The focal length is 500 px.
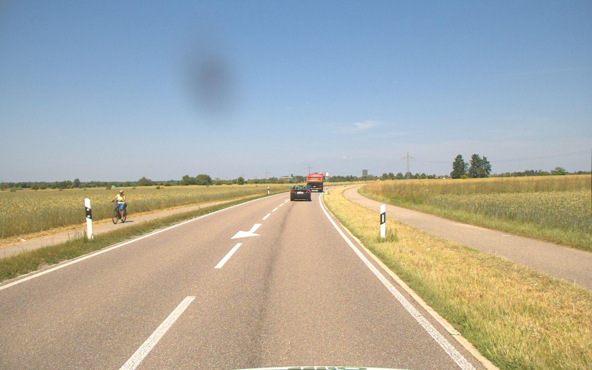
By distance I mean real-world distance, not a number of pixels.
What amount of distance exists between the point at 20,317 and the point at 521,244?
484 inches

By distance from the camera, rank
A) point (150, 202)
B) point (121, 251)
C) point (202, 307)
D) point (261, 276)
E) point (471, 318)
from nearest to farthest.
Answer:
point (471, 318), point (202, 307), point (261, 276), point (121, 251), point (150, 202)

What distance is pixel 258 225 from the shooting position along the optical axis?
57.3 feet

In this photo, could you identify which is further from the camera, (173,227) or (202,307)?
(173,227)

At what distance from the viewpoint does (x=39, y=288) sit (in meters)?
7.13

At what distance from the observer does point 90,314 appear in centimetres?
578

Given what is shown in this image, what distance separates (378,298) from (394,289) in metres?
0.61

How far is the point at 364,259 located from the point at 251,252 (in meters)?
2.56

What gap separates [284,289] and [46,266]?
4865mm

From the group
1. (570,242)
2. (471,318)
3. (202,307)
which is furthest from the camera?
(570,242)

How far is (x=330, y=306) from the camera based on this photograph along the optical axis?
6200mm

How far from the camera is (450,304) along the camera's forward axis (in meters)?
6.24

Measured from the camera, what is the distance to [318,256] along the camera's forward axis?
1031 cm

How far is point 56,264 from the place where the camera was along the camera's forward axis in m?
9.39

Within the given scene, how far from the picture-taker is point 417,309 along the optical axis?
20.0 ft

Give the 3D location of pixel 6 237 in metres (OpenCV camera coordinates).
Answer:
(-11.71, 2.09, 19.81)

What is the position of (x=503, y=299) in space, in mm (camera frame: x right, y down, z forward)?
(2471, 1363, 6051)

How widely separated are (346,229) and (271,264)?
302 inches

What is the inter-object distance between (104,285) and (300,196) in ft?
112

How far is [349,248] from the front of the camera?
1186 cm

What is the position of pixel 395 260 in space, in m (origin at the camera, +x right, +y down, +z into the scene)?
(1.82, 1.43, 9.57)

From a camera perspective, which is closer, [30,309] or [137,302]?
[30,309]

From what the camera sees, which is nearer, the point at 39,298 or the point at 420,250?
the point at 39,298
